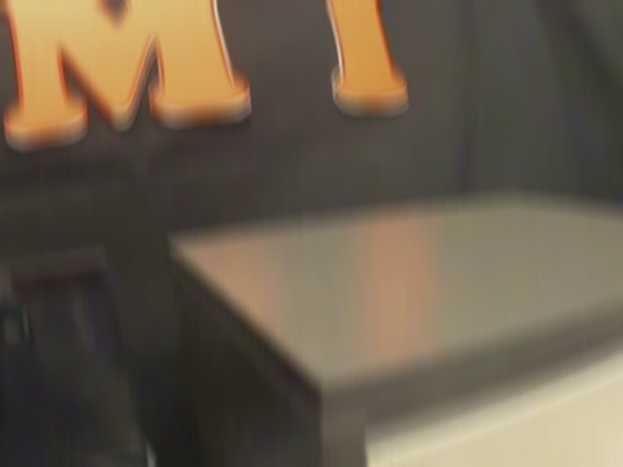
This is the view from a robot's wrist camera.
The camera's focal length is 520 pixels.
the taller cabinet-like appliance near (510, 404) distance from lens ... 22 cm
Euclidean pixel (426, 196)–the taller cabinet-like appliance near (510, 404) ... 72 cm
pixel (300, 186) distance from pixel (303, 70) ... 22 cm
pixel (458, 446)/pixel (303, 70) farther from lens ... Pixel (303, 70)
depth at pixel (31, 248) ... 63 cm
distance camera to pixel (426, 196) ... 91 cm
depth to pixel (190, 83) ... 72 cm
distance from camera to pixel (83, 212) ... 66 cm
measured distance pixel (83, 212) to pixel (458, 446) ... 61 cm
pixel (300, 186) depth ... 80 cm
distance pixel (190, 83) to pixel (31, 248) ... 36 cm
